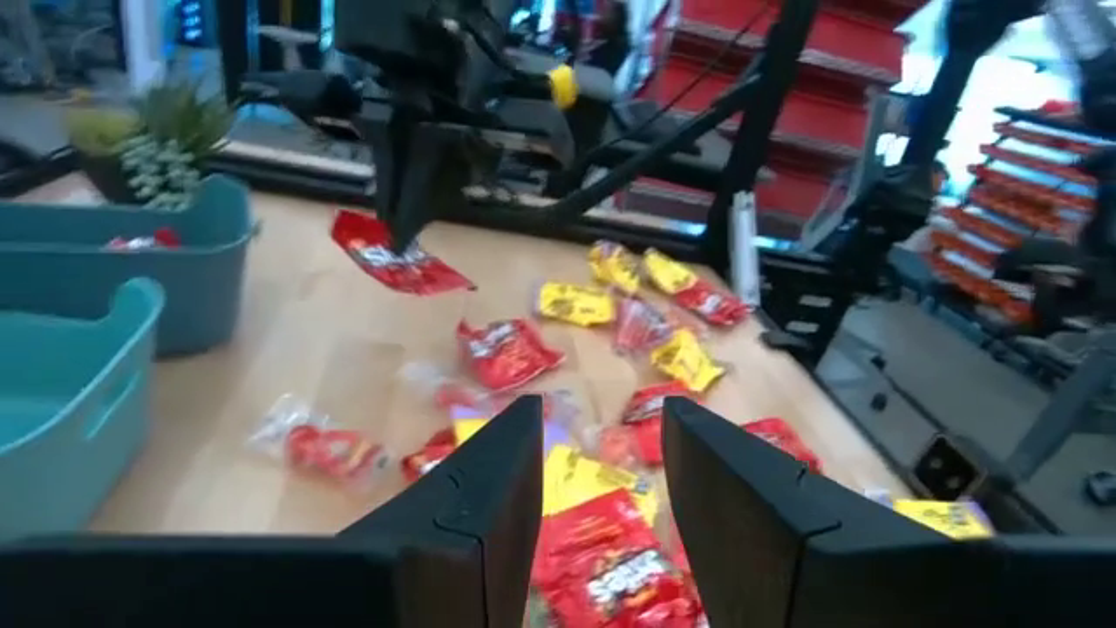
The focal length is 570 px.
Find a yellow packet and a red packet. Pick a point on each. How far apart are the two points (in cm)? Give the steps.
Yellow packet: at (680, 356), depth ≈ 48.0 cm
Red packet: at (506, 354), depth ≈ 43.2 cm
Difference across the image ≈ 14.3 cm
Depth difference = 48.0 − 43.2 = 4.8 cm
Total distance = √(difference across the image² + depth difference²) = √(14.3² + 4.8²) = 15.1 cm
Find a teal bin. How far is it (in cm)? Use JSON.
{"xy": [75, 363], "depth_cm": 28.4}
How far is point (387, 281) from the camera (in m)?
0.322
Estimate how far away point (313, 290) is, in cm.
47.0
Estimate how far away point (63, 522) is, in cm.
21.9
